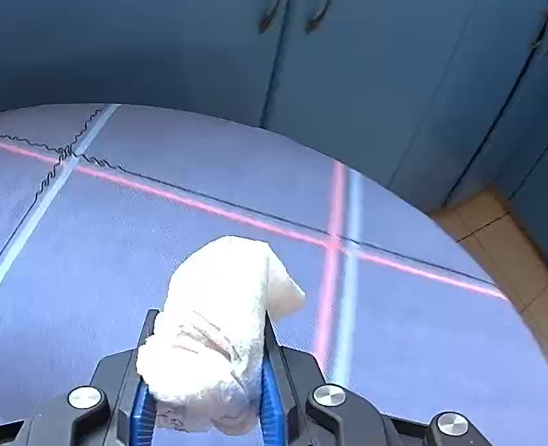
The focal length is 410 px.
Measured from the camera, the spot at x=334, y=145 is 25.4in away.
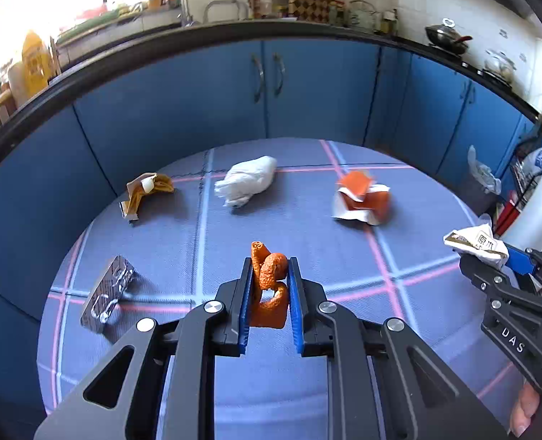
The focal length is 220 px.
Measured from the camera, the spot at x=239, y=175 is 8.6in away.
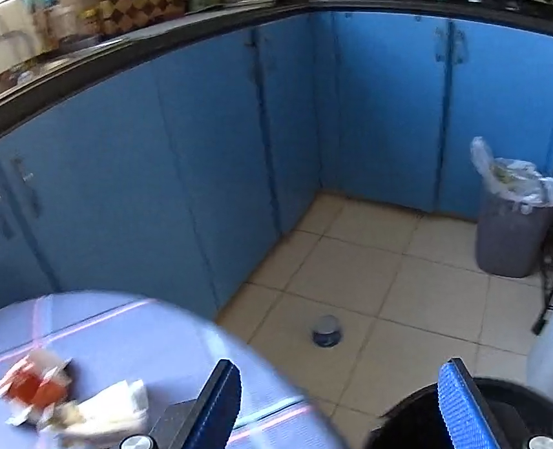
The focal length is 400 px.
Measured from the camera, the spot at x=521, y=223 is 38.7in away.
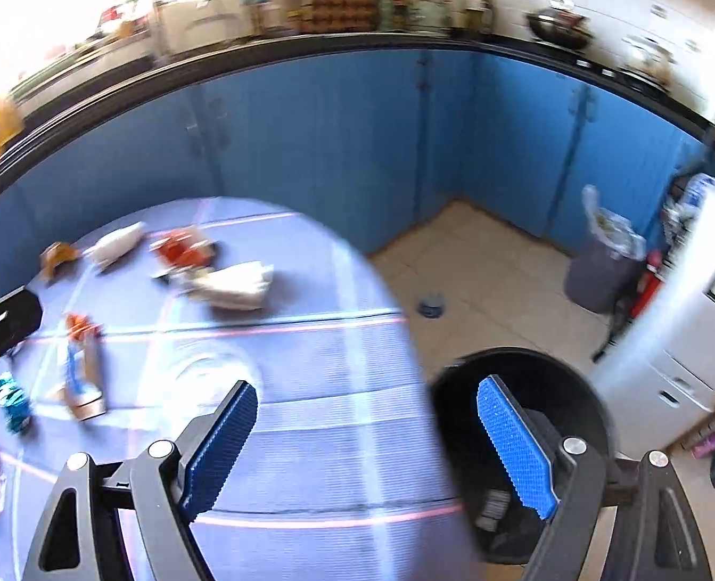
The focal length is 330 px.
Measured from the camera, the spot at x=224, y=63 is 18.5in away.
